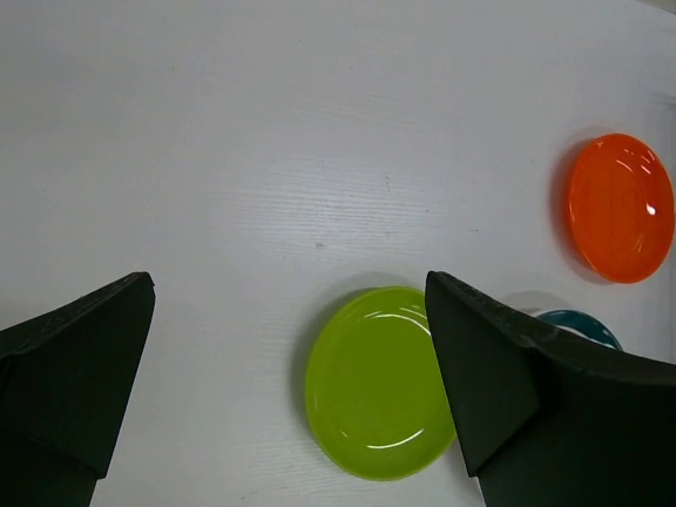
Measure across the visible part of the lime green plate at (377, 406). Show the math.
Real size ≈ 14.5 cm
Edge pixels: (352, 300), (393, 478)
Size in the image = sqrt((393 - 352)^2 + (478 - 300)^2) = 183 px
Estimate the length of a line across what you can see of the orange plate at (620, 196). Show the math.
Real size ≈ 15.0 cm
Edge pixels: (621, 134), (621, 282)
Size in the image = 282 - 134 = 148 px
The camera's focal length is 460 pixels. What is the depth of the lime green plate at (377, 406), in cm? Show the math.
Depth = focal length * real size / size in the image = 460 * 14.5 / 183 = 36.4 cm
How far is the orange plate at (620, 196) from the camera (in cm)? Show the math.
Depth = focal length * real size / size in the image = 460 * 15.0 / 148 = 46.6 cm
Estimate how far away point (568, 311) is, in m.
0.42
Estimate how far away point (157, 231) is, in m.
0.32
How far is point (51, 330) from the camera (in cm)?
9.5
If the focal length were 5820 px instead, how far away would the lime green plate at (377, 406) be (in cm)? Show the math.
Depth = focal length * real size / size in the image = 5820 * 14.5 / 183 = 461.1 cm
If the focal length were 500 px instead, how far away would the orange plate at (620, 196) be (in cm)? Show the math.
Depth = focal length * real size / size in the image = 500 * 15.0 / 148 = 50.7 cm
